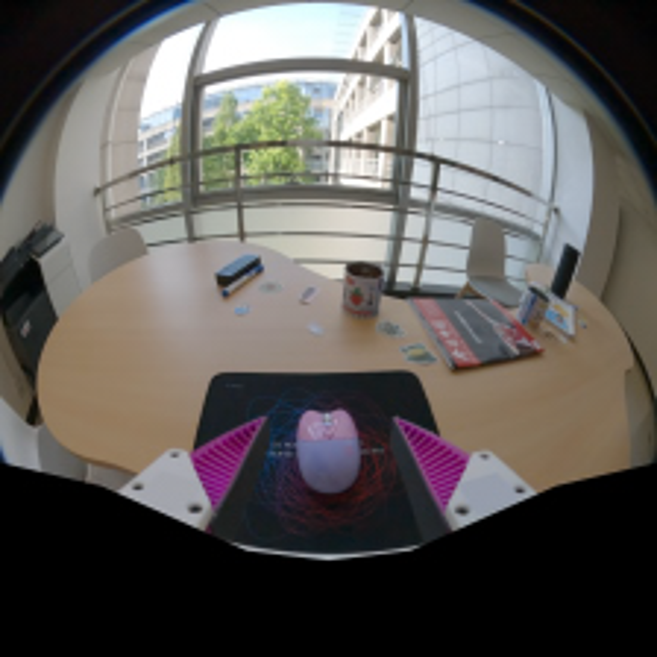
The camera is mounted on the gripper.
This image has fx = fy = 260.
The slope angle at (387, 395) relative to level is 1°.
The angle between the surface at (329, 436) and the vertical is 72°.
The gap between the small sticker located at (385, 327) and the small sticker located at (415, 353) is 2.9 centimetres.
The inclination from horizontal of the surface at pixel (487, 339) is 1°.
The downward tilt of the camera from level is 37°.
